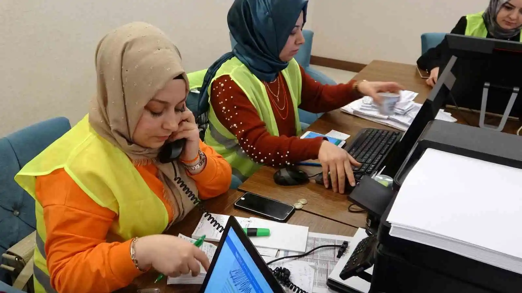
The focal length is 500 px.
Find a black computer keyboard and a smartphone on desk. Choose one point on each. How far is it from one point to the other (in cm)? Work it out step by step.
Black computer keyboard: at (368, 152), depth ≈ 152.0 cm
Smartphone on desk: at (265, 207), depth ≈ 131.7 cm
Difference across the image ≈ 34.3 cm
Depth difference = 152.0 - 131.7 = 20.3 cm
Straight-line distance = sqrt(difference across the image^2 + depth difference^2) = sqrt(34.3^2 + 20.3^2) = 39.9 cm
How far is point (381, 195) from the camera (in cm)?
99.3
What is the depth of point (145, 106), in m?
1.111
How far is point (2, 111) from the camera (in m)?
1.836
